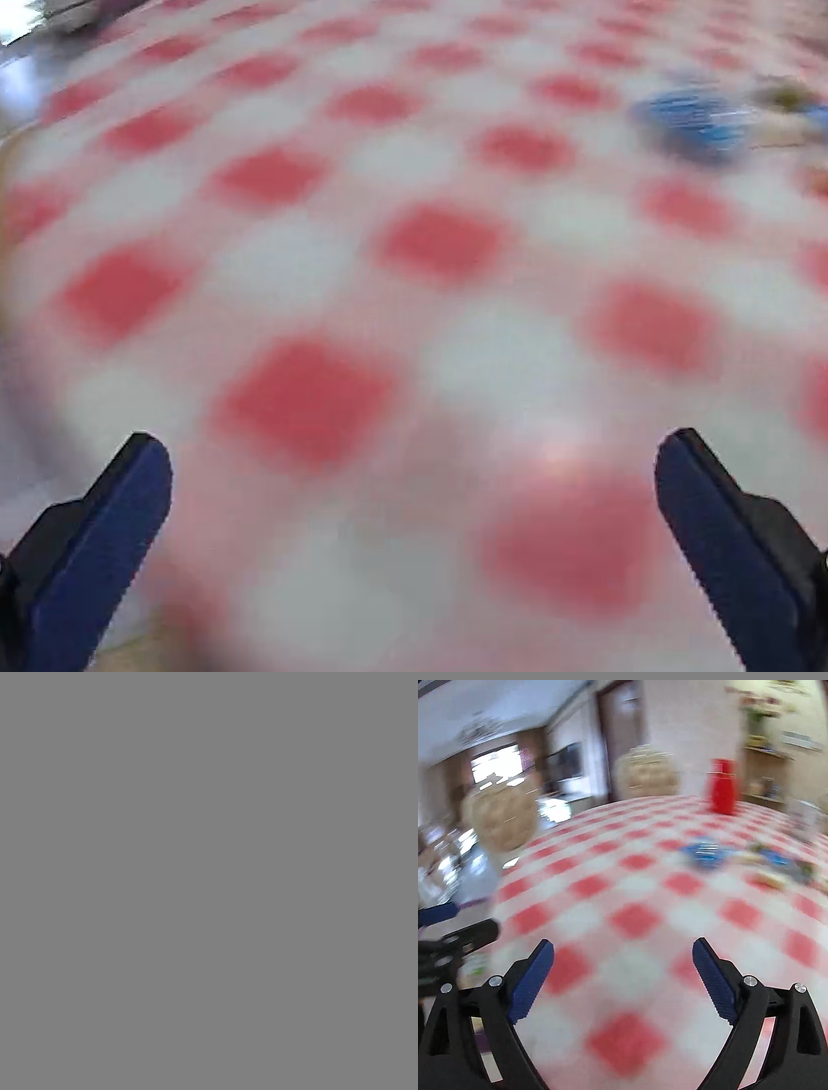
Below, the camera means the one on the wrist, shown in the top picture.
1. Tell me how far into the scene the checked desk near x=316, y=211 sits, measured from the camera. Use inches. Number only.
12.6
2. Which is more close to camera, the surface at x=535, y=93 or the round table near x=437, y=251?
round table near x=437, y=251
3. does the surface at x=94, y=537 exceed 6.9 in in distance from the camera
No.
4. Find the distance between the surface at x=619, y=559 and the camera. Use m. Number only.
0.196
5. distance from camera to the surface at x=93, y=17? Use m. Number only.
2.435
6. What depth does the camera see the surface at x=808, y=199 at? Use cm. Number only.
36.9
